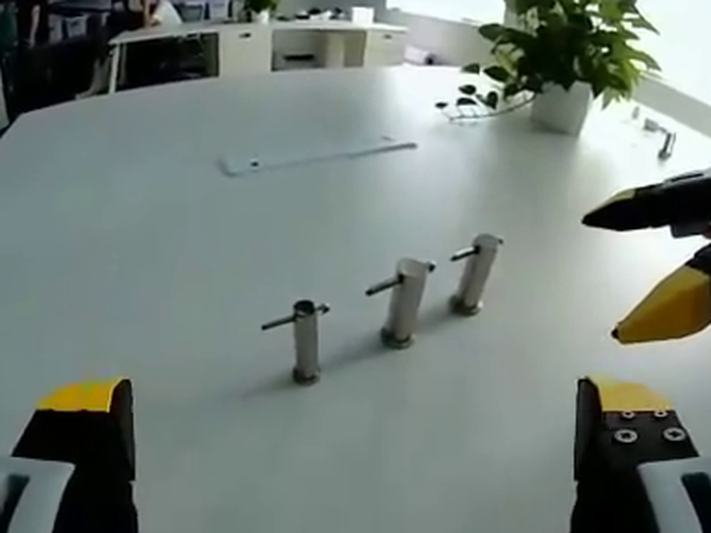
From where this photo was taken, how far away is pixel [280, 167] (cm)? Format: JSON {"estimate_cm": 48.8}
Is distance camera to pixel [358, 100] smaller than 100 centimetres? Format: JSON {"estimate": true}
distance pixel [145, 34] and pixel [280, 167]
Answer in cm. Format: JSON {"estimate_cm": 285.4}
Depth of pixel [547, 147] from the viewer (cm)? Format: JSON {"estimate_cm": 66.7}
From the camera, how far is pixel [145, 34] (cm)? Format: JSON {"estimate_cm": 229.4}
Who's closer to the camera, pixel [324, 450] or pixel [191, 328]? Format: JSON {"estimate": "pixel [324, 450]"}
